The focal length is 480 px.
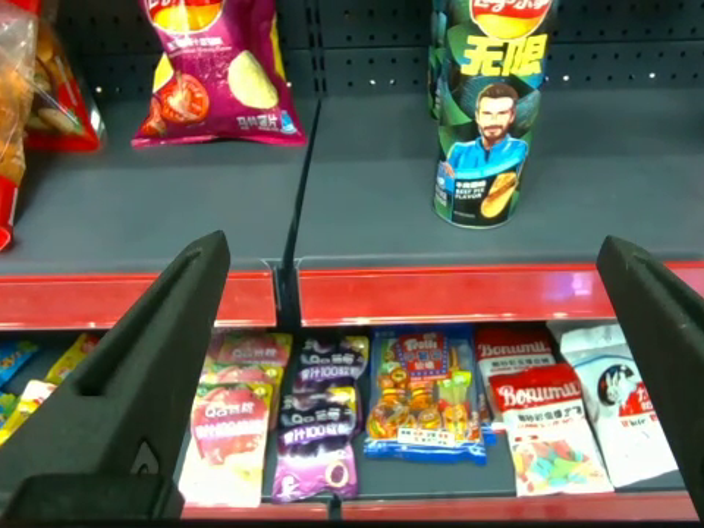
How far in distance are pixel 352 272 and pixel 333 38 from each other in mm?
306

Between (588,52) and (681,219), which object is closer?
(681,219)

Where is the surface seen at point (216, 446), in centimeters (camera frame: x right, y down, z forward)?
(-17.3, 23.4, 61.8)

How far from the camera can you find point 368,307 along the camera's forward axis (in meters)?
0.330

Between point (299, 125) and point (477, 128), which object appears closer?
point (477, 128)

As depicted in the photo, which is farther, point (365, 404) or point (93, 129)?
point (365, 404)

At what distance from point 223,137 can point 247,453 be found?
392 millimetres

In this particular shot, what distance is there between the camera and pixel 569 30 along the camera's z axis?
503 mm

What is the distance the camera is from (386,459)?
2.025 feet

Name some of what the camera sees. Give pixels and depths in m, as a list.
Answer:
- dark green can [489, 119]: 0.298 m

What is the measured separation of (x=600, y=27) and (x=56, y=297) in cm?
56.8

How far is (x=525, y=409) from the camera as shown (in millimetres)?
629

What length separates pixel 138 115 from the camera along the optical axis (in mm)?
521

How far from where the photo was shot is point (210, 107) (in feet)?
1.424

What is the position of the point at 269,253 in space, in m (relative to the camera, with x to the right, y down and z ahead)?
(-0.058, -0.007, 0.338)

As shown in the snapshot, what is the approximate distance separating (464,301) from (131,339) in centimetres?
26.6

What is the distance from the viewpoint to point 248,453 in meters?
0.614

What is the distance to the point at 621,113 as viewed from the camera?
0.490 metres
